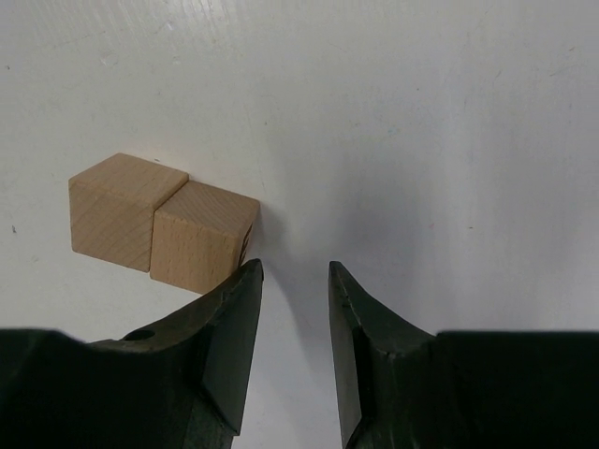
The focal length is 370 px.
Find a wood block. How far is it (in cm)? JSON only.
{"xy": [115, 196], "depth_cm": 12.1}
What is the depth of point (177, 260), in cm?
12.9
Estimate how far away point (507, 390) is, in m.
0.031
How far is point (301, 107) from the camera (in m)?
0.128
